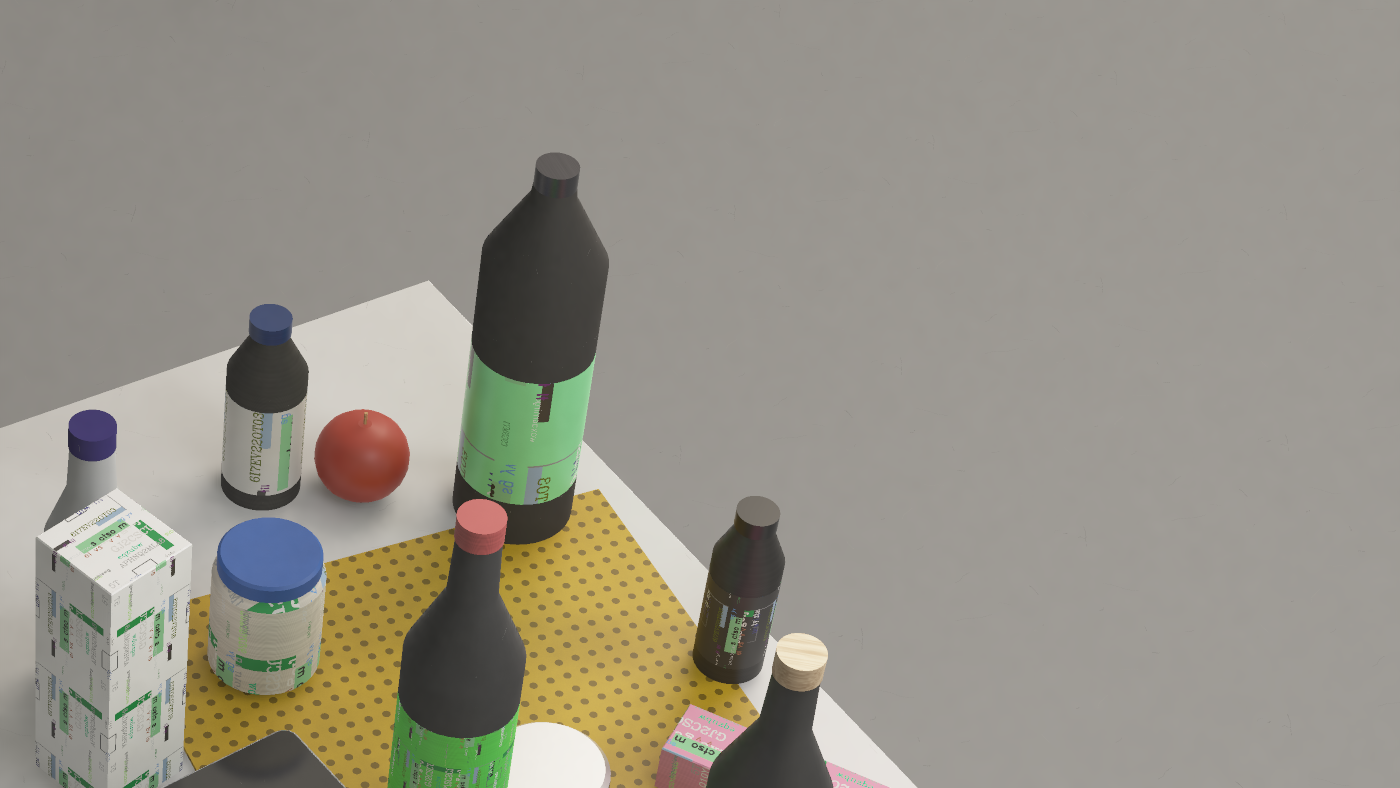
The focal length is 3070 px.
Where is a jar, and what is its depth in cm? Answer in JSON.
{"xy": [266, 606], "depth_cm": 202.6}
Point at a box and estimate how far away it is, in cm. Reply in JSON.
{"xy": [111, 647], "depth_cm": 188.1}
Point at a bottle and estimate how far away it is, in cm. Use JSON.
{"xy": [461, 670], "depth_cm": 184.9}
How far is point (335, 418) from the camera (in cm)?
222.6
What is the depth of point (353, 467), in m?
2.201
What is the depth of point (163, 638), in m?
1.924
